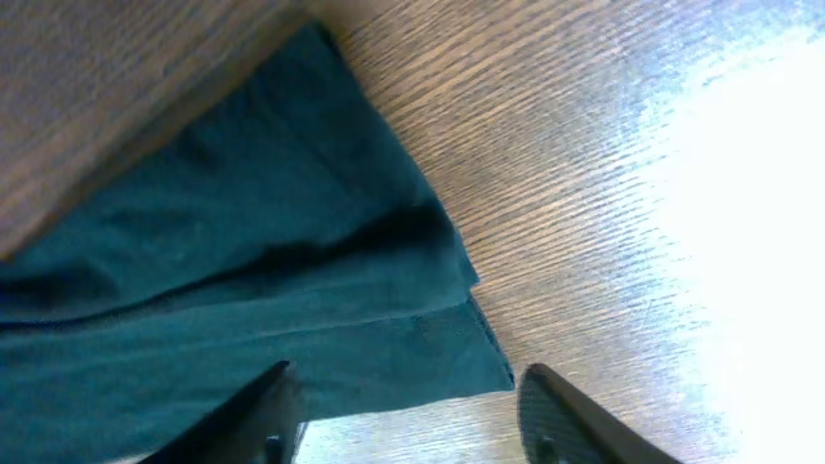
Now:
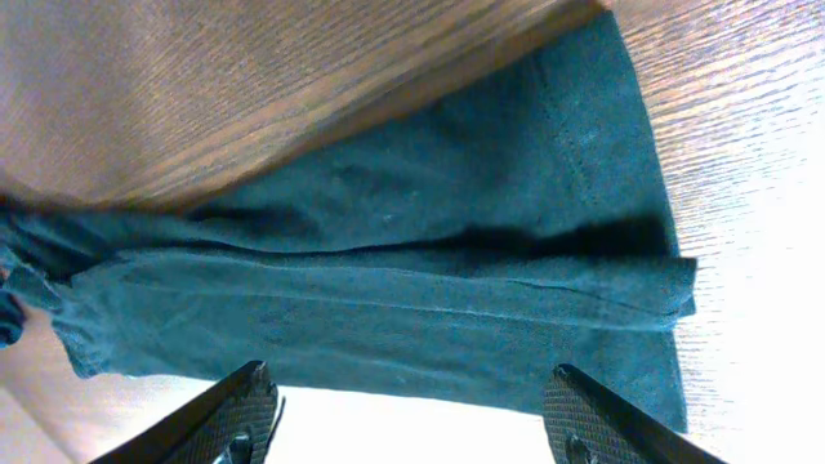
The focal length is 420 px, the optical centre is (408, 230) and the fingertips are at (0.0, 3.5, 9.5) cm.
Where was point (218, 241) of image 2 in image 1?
[7, 322]
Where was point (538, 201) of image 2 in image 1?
[312, 211]
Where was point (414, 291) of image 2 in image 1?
[235, 323]
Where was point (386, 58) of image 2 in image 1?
[130, 91]
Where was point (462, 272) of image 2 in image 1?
[265, 293]
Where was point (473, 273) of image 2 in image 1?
[275, 291]
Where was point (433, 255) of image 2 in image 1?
[235, 283]
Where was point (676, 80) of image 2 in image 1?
[399, 74]
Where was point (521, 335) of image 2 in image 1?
[351, 340]
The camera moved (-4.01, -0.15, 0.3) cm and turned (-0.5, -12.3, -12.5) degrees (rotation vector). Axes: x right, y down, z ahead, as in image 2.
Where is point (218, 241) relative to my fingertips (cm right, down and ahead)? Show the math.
Match in image 1: (7, 322)
Lens distortion: small
With the camera's turn undone = (7, 322) rotated by (0.5, 12.3, 12.5) degrees = (144, 238)
Parallax in x = 144 - 218 = -74 px
Pixels from centre = 144 - 408 = -264 px
Depth = (focal length * move right - pixels from centre * move ahead) / parallax = (420 * (-4.01) - (-264) * 0.3) / (-74) = (-1684.2 - (-79.2)) / (-74) = -1605 / (-74) = 21.7 cm
Right of the camera = (x - centre x) * depth / focal length = (218 - 408) * 21.7 / 420 = -9.8 cm
Down from the camera = (y - centre y) * depth / focal length = (241 - 230) * 21.7 / 420 = 0.6 cm
Offset = (right, down, depth) - fingertips = (-9.8, 0.6, 21.7) - (0.0, 3.5, 9.5) = (-9.8, -2.9, 12.2) cm
Between the fingers? no
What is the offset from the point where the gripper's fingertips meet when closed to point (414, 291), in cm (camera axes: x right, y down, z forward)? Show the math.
Match in image 1: (235, 323)
Lens distortion: small
With the camera's turn undone = (235, 323) rotated by (0.5, 12.3, 12.5) degrees = (319, 286)
Parallax in x = 319 - 414 = -95 px
Pixels from centre = 319 - 408 = -89 px
Depth = (focal length * move right - pixels from centre * move ahead) / parallax = (420 * (-4.01) - (-89) * 0.3) / (-95) = (-1684.2 - (-26.7)) / (-95) = -1657.5 / (-95) = 17.4 cm
Right of the camera = (x - centre x) * depth / focal length = (414 - 408) * 17.4 / 420 = 0.2 cm
Down from the camera = (y - centre y) * depth / focal length = (291 - 230) * 17.4 / 420 = 2.5 cm
Offset = (right, down, depth) - fingertips = (0.2, 2.5, 17.4) - (0.0, 3.5, 9.5) = (0.2, -1.0, 7.9) cm
Between the fingers? no
